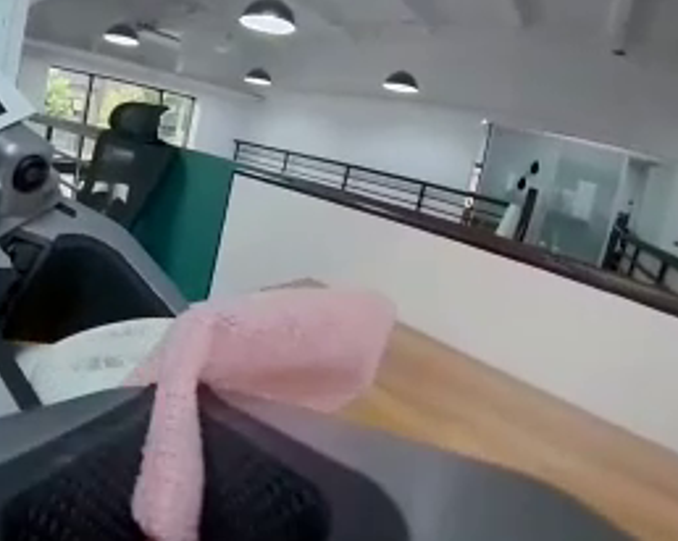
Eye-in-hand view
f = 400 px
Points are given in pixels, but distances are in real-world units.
| line length pixel (x=471, y=395) to pixel (x=90, y=361) | 73 centimetres |
| closest between pixel (x=471, y=395) and pixel (x=211, y=53) | pixel (x=471, y=395) |
| range to pixel (x=400, y=114) | 613 centimetres |
| pixel (x=482, y=219) distance to camera | 636 centimetres |
| spatial distance pixel (x=482, y=219) to pixel (x=497, y=334) | 585 centimetres |
